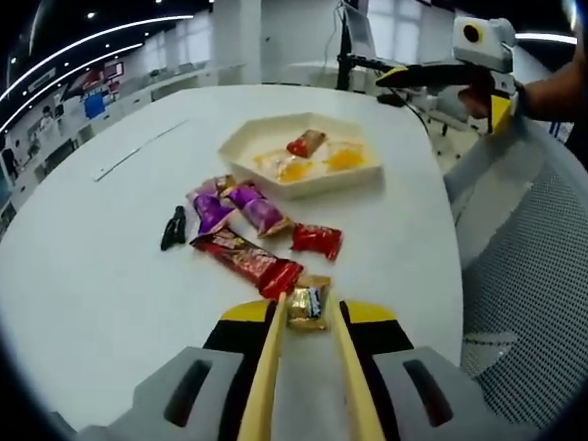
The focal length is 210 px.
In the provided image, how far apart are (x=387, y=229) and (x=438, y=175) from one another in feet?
0.551

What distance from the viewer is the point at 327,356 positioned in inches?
4.60

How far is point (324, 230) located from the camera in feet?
0.581

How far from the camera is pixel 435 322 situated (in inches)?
4.84

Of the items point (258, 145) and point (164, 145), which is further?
point (164, 145)

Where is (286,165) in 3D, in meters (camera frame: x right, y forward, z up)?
(-0.009, 0.234, 0.062)

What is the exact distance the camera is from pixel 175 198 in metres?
0.231

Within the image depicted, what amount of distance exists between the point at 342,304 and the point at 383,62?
82.7 centimetres

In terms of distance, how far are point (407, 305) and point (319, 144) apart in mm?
251

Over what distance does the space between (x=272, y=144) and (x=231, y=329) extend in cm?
28.5

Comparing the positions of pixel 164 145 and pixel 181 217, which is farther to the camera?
pixel 164 145

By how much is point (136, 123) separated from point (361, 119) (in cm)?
73.0

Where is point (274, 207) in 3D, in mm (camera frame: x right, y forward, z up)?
(-18, 192, 12)

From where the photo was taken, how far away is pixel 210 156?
0.301 metres

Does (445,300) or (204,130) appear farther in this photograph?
(204,130)

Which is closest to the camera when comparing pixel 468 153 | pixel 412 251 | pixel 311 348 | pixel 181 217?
pixel 311 348

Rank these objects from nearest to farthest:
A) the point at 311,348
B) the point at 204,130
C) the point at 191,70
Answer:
the point at 311,348
the point at 204,130
the point at 191,70

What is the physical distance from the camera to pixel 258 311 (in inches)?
3.72

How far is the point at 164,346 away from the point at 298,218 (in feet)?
0.548

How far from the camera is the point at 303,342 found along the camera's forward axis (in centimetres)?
12.5

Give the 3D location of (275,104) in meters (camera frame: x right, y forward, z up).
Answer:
(-0.053, 0.503, 0.308)

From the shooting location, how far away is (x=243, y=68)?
10.696 feet

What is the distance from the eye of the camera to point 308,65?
1770 millimetres
